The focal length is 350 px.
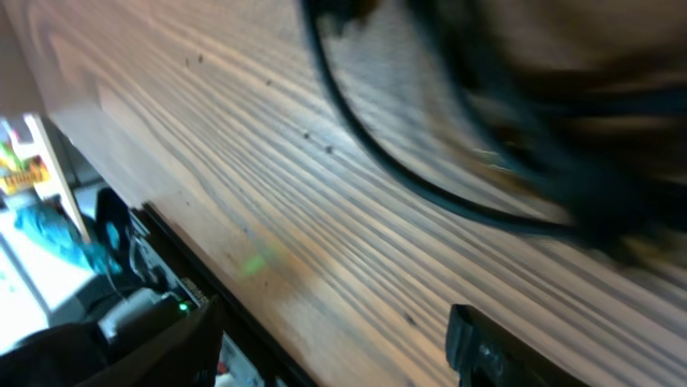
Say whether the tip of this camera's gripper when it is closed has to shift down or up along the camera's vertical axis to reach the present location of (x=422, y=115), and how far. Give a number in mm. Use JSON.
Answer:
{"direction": "up", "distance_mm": 60}

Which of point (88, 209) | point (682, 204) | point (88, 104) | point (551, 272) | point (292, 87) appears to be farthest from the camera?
point (88, 209)

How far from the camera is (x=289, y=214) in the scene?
0.641ft

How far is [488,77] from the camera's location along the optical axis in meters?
0.097

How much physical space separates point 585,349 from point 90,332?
32.9cm

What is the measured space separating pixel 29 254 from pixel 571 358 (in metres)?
2.844

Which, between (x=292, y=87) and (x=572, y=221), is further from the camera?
(x=292, y=87)

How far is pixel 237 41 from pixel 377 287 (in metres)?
0.137

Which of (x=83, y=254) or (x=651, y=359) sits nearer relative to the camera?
(x=651, y=359)

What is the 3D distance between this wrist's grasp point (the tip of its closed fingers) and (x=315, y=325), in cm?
14.2

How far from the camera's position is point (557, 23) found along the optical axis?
0.082 m

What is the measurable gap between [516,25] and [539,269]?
7.2 cm

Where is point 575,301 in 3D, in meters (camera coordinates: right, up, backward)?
(0.072, -0.033, -0.105)

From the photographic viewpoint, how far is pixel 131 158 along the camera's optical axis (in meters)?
0.364

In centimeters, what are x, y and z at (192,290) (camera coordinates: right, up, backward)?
(-13.1, -8.7, -30.9)

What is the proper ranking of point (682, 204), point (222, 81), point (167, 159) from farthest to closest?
point (167, 159) > point (222, 81) > point (682, 204)

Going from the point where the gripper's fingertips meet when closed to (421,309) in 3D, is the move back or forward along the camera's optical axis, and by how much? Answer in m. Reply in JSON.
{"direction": "forward", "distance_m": 0.057}

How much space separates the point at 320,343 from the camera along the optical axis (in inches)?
9.08

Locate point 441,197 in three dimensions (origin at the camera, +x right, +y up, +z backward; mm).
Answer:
(35, -2, -121)

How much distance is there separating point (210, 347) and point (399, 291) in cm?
9.2

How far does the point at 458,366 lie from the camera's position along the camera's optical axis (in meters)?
0.092

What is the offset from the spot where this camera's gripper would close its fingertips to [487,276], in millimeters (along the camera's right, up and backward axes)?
(52, 5, -28)

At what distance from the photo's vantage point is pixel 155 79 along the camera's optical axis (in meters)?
0.248

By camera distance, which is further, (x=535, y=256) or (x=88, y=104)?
(x=88, y=104)

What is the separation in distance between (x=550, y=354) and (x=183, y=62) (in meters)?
0.234

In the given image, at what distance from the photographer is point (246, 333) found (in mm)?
289

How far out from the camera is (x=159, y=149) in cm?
29.6
